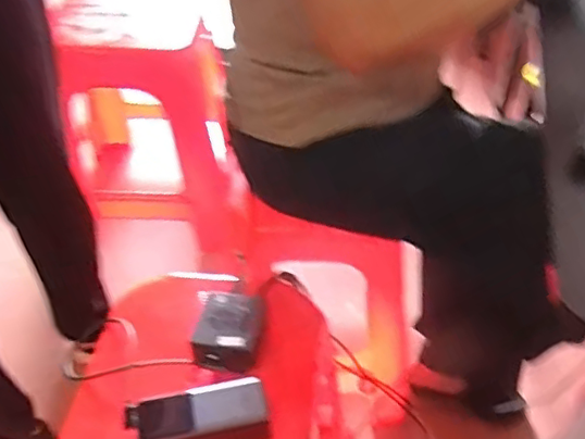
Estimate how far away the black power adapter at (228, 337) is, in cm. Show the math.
Opposite edges: (230, 291), (230, 372)
Real span ≈ 9.3 cm
Apparent span = 372 - 291 = 81 px
Focal length ≈ 640 px
Depth = focal length · real span / apparent span = 640 · 9.3 / 81 = 73.5 cm
